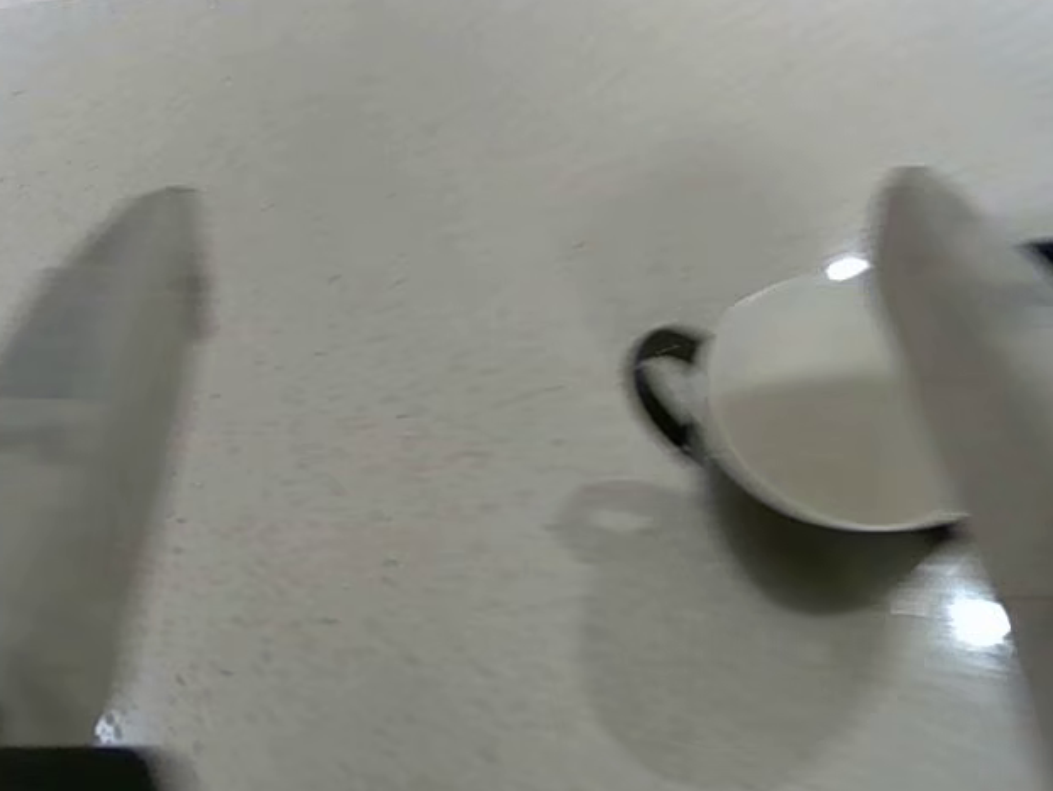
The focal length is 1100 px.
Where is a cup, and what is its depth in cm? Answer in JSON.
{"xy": [810, 420], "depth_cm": 34.8}
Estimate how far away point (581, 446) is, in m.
0.44
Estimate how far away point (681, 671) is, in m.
0.38
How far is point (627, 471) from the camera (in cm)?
43.0
